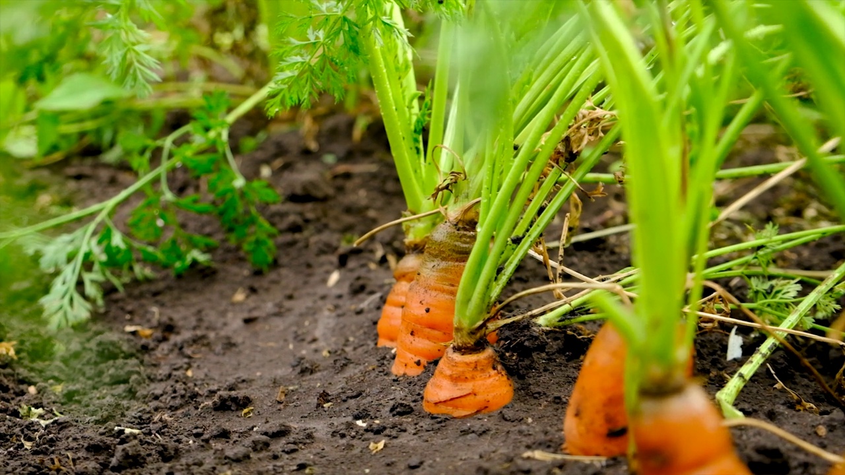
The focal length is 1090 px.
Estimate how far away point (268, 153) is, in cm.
78.0
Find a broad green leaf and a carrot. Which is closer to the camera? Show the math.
Broad green leaf: pixel (80, 93), depth ≈ 75.9 cm
Carrot: pixel (433, 297), depth ≈ 51.0 cm
Depths: 51.0 < 75.9
Closer: carrot
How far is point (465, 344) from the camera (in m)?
0.482
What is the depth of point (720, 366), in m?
0.513
